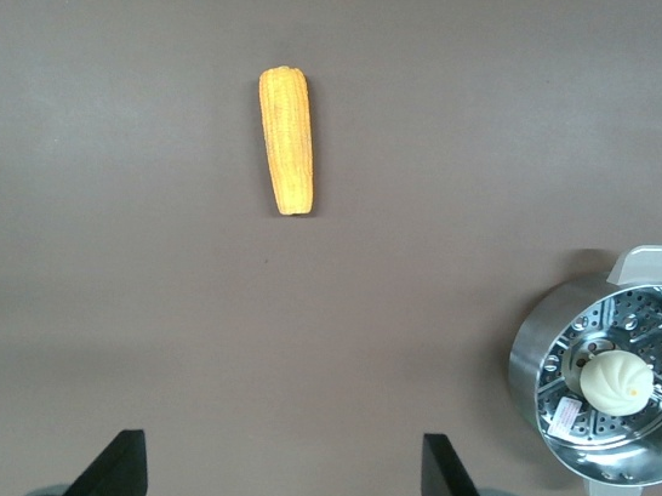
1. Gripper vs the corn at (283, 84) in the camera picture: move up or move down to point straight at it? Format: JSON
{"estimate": "up"}
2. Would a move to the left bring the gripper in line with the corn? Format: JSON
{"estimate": true}
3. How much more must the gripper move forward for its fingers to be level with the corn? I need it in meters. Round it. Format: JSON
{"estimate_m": 0.35}
